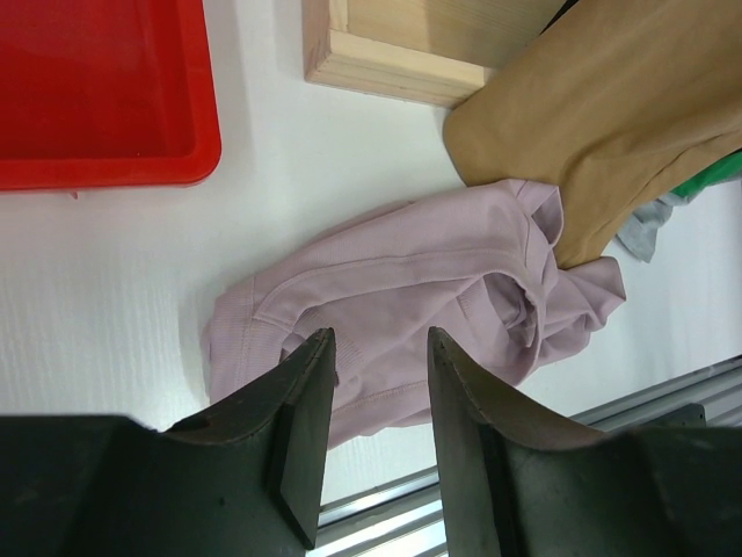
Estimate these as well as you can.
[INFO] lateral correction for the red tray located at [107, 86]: Left
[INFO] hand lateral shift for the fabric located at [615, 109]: Right: 19 centimeters
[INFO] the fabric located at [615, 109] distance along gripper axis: 26 centimeters
